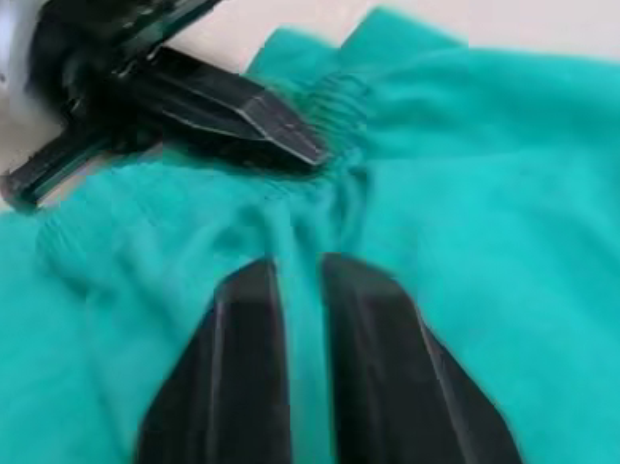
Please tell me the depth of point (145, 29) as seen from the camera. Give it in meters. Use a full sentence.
From the viewpoint of this photo, point (145, 29) is 0.206 meters away.

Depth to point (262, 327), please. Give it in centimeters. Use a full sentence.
From where the picture was taken, point (262, 327) is about 7.3 centimeters away.

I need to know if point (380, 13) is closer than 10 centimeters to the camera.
No

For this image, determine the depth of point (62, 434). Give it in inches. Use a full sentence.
The depth of point (62, 434) is 5.5 inches.

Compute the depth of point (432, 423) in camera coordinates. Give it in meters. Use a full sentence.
Point (432, 423) is at a depth of 0.064 meters.

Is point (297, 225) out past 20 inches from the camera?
No

